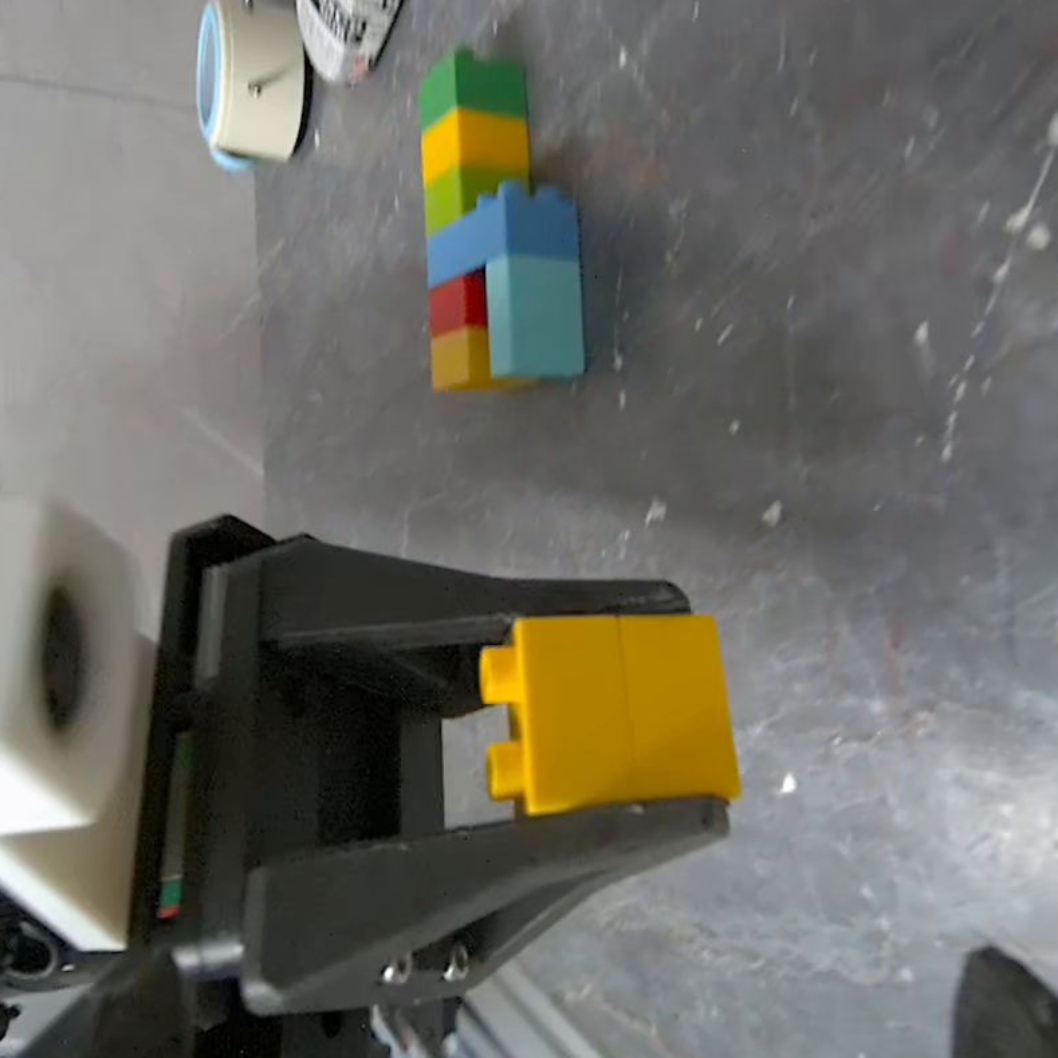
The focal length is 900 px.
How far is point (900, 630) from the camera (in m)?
0.228
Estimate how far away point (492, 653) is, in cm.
16.4
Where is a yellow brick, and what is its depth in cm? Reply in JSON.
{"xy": [613, 715], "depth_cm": 16.2}
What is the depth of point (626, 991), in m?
0.330
